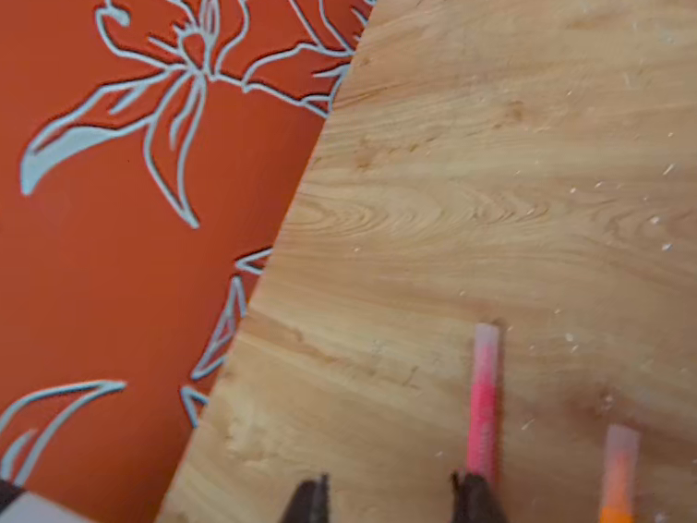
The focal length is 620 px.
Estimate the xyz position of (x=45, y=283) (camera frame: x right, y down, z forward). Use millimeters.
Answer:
(-278, 13, 609)

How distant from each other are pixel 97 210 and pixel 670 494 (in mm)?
538

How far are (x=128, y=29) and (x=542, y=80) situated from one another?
16.65 inches

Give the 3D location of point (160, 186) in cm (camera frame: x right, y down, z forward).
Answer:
(-19.5, -7.9, 66.4)

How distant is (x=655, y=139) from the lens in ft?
1.217

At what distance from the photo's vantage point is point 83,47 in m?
0.609

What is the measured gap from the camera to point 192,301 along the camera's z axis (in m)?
0.694

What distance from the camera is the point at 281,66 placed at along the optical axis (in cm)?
73.5

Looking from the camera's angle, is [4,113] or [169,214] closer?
[4,113]

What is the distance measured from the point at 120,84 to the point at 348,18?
30.9 cm

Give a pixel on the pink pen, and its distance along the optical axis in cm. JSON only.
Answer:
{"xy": [484, 404], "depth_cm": 38.8}

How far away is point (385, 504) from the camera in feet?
1.418

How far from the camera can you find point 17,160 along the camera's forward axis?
1.920ft

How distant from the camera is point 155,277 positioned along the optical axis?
0.670m

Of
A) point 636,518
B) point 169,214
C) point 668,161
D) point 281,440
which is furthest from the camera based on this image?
point 169,214

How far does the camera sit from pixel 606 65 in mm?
425

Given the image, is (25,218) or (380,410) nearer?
(380,410)

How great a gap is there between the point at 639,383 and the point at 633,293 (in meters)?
0.048
